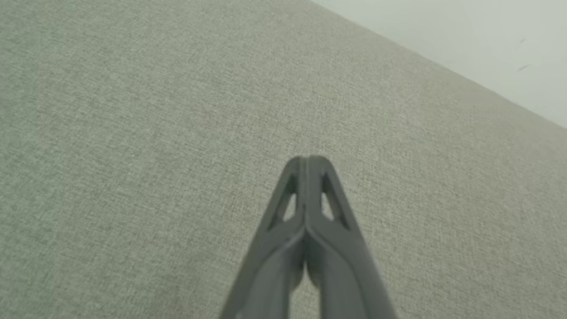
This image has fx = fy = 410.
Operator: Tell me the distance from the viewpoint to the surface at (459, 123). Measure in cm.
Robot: I'd estimate 33.2cm.
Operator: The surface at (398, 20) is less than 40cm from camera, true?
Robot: no
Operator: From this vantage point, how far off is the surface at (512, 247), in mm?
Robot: I'd say 251mm.
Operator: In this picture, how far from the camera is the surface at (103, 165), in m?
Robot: 0.192m from the camera.
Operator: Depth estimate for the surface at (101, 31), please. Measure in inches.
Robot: Somewhere near 9.8in.
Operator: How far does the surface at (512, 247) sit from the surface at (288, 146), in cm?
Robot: My estimate is 15.5cm.
